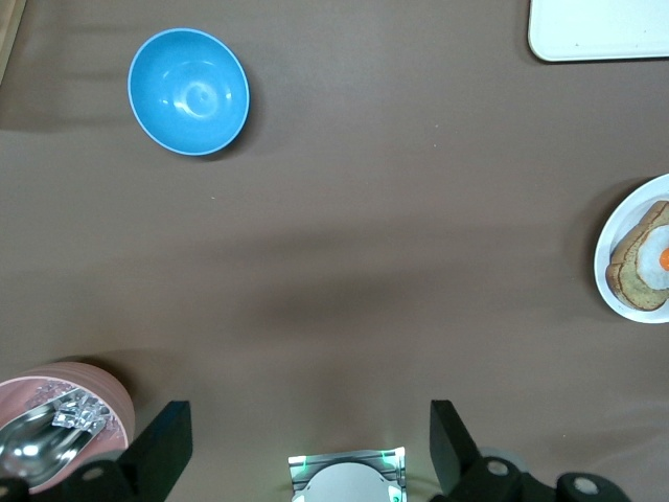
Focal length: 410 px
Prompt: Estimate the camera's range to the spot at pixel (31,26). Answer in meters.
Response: 0.476

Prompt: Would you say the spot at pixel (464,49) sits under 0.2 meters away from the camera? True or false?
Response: false

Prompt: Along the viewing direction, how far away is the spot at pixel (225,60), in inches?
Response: 18.6

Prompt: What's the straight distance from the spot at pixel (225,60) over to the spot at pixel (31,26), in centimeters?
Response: 23.3

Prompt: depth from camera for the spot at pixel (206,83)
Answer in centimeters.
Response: 49.5

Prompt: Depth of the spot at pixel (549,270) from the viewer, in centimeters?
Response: 59.7

